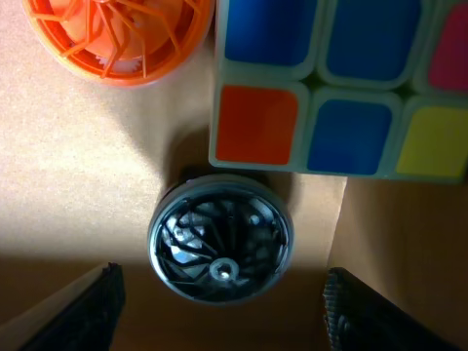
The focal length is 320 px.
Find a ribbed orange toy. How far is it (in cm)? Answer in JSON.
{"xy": [122, 40], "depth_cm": 8.6}
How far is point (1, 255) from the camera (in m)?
0.140
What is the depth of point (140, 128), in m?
0.119
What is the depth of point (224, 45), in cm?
6.8
